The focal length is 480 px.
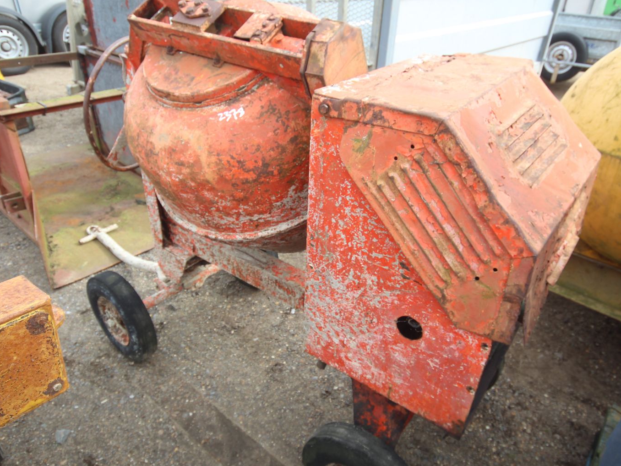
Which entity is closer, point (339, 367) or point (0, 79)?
point (339, 367)

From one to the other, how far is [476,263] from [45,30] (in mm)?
7663

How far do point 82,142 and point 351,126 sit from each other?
4.67m

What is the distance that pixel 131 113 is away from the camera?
186 cm

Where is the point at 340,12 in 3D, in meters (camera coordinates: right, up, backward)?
(0.28, 1.98, -4.35)

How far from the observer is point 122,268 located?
3335 millimetres

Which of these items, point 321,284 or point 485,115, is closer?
point 485,115

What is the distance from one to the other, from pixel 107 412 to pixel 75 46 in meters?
3.75

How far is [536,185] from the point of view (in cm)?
130

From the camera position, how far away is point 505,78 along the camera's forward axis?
55.6 inches

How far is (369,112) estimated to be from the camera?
1.21m

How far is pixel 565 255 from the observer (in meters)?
1.48

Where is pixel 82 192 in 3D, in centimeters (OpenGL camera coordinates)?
(-190, 33, -402)

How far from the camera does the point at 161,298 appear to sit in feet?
8.40

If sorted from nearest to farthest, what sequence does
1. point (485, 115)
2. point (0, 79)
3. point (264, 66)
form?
point (485, 115) < point (264, 66) < point (0, 79)

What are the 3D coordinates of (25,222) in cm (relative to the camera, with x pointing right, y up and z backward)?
(-208, 8, -353)

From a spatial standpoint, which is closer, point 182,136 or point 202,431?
point 182,136

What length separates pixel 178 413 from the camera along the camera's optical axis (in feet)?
7.64

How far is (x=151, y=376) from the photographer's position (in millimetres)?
2528

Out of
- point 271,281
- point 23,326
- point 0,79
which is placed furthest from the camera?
point 0,79

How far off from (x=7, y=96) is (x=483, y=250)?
14.0 feet

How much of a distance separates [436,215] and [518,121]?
43 centimetres

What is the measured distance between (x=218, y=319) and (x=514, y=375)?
1.76 metres
